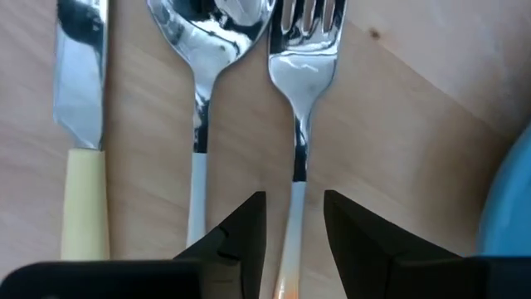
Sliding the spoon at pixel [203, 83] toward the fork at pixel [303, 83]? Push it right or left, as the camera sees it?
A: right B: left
A
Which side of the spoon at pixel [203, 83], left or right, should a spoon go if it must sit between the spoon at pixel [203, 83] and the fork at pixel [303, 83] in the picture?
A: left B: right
B
